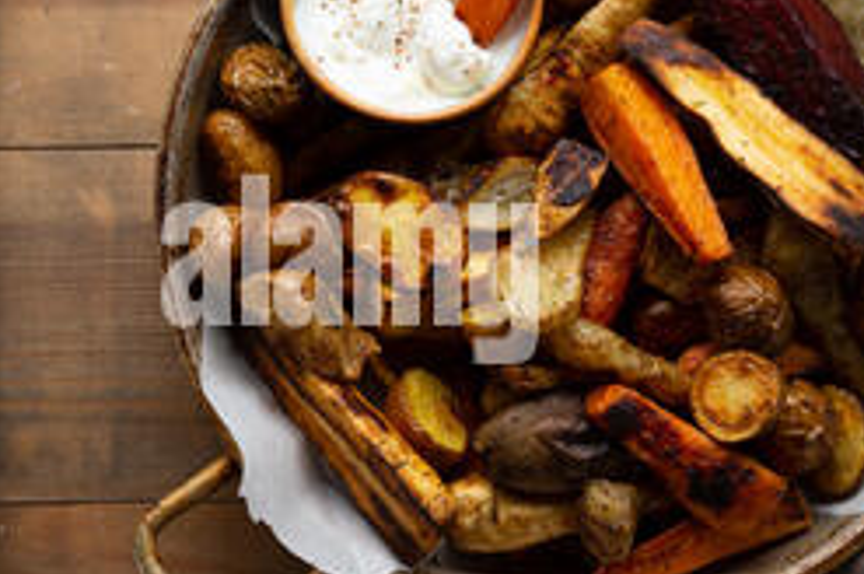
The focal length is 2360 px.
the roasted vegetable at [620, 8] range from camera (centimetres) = 86
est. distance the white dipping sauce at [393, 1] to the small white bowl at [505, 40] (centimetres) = 4
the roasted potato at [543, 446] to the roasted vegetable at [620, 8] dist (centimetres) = 16
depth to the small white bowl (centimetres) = 87
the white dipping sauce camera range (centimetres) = 87
